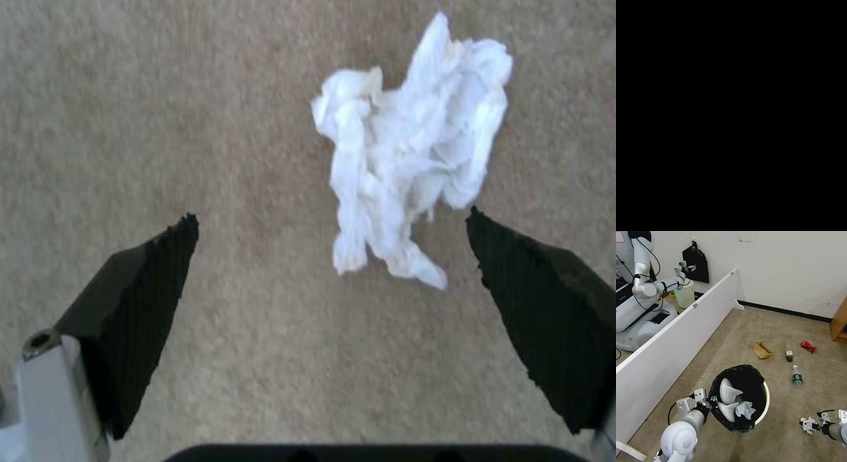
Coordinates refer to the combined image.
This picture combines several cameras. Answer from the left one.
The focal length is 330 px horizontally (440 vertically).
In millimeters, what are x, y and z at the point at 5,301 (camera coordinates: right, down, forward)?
(-216, 38, 236)

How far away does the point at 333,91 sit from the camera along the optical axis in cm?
15.4

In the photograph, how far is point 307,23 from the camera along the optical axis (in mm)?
180

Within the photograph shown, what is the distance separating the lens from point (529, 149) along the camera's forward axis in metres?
0.15

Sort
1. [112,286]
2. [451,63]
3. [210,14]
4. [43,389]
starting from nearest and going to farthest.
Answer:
1. [43,389]
2. [112,286]
3. [451,63]
4. [210,14]

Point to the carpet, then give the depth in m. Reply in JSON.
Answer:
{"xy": [151, 118], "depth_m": 0.205}

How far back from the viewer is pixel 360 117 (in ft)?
0.50

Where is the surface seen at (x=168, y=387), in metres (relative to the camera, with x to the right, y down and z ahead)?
(-0.090, 0.076, 0.213)

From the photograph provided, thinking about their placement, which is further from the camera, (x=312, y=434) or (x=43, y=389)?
(x=312, y=434)

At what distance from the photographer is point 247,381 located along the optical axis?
20.0 centimetres

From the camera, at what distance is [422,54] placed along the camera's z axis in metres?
0.14

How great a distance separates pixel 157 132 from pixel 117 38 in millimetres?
51

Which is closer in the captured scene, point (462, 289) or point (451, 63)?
point (451, 63)

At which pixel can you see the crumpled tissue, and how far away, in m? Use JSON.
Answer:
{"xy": [409, 152], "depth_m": 0.147}

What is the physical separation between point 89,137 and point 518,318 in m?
0.24

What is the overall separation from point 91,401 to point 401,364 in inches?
5.68

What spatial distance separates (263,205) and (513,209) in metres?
0.13

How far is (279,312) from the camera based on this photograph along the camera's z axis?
7.61 inches

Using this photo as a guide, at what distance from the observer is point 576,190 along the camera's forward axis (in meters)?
0.15
